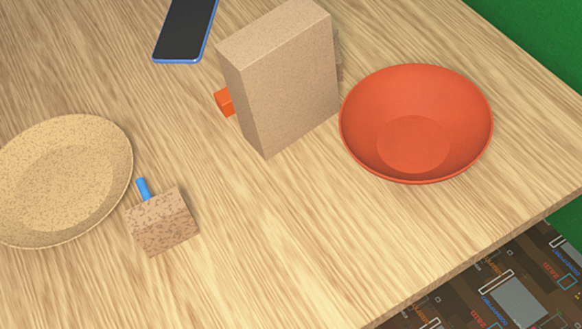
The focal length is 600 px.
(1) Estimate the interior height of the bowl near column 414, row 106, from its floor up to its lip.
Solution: 48 millimeters
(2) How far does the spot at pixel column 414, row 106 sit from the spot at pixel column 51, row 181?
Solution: 471 millimeters
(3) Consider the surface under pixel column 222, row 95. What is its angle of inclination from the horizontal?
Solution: 0 deg
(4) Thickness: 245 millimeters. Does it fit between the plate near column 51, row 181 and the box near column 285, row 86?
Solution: No
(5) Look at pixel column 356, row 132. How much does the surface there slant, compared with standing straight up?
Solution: 44 deg
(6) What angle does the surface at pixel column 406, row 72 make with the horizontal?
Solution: 63 deg
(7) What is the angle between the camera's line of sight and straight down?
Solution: 35 deg
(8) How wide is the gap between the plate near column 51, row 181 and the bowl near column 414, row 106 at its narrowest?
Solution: 256 millimeters
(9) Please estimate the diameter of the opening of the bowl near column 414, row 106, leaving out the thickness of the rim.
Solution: 169 millimeters
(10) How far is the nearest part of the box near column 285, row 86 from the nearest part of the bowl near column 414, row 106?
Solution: 20 millimeters
